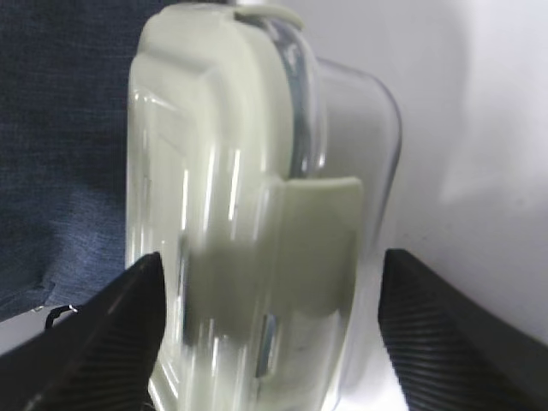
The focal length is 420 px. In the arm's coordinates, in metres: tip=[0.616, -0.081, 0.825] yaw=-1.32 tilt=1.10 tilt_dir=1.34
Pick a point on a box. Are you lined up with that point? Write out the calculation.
Box: at (222, 170)
Going straight down, the gripper lands at: (271, 277)
Error right in the picture: about 0.014 m, after correcting for the viewing angle (in raw pixels, the point is left of the landing spot)
Error up in the picture: about 0.030 m
Picture right, in the arm's axes = (cos(yaw), sin(yaw)) = (cos(-1.32), sin(-1.32)) = (0.248, -0.969)
Picture up, in the arm's axes = (-sin(yaw), cos(yaw)) = (0.969, 0.248)
Move = error right * picture right + error up * picture up = 0.014 * (0.248, -0.969) + 0.030 * (0.969, 0.248) = (0.033, -0.006) m
Target = tip + move = (0.616, -0.081) + (0.033, -0.006) = (0.649, -0.087) m
Length of the move = sqrt(0.033^2 + (-0.006)^2) = 0.034 m
Lined up (within 0.02 m)? 0.034 >= 0.02, so no
